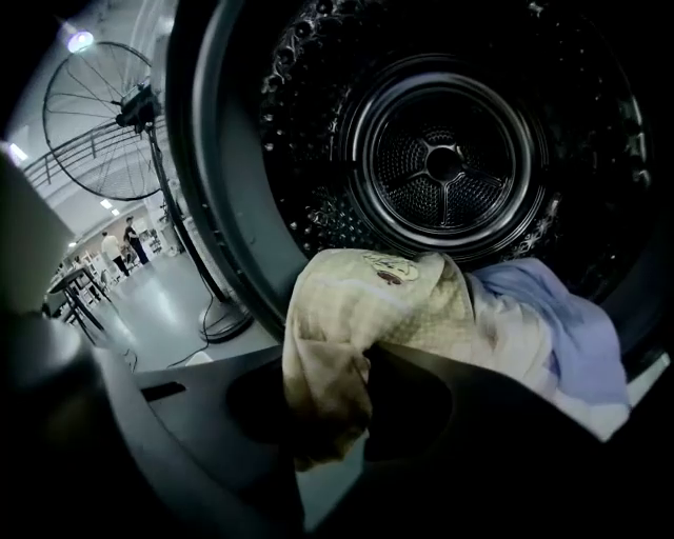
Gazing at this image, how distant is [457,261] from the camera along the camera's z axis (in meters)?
0.429

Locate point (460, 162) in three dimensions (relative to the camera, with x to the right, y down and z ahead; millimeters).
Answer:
(332, -275, 329)

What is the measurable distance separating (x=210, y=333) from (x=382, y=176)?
3.083ft

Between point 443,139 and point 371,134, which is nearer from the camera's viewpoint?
point 443,139

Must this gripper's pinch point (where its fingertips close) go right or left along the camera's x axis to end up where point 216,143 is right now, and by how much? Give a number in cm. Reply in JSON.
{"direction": "left", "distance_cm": 9.0}

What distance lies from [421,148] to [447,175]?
0.335 ft

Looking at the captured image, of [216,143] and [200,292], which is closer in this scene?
[216,143]

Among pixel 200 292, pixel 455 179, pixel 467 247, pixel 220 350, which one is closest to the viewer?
pixel 455 179

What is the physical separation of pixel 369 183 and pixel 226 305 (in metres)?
0.853

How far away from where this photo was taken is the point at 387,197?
1.545ft

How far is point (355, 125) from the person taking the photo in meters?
0.361

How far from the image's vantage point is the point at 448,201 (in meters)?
0.399

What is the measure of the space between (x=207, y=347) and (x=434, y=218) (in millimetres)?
1030

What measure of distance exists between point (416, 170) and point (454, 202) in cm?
14.7

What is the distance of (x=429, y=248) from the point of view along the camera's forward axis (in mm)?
468

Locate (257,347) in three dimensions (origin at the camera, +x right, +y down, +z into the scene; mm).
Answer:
(-321, 334, 542)

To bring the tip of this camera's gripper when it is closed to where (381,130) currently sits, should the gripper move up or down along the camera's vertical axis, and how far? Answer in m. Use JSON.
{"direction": "up", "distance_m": 0.434}

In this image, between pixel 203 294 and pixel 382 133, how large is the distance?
1.353 m

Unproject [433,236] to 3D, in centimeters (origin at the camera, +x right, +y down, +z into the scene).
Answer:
(29.9, -8.5, 46.0)

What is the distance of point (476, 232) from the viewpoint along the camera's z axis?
0.387 m

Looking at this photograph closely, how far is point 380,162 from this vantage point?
0.428m

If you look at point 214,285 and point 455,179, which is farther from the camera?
point 214,285

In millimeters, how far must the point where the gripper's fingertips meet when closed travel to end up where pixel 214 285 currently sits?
825

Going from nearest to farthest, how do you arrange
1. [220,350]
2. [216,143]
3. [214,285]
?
[216,143] → [220,350] → [214,285]

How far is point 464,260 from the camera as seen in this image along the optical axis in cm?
41.8

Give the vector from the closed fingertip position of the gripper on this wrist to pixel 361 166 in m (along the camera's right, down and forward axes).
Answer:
(0.074, -0.340, 0.325)

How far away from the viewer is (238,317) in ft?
2.126
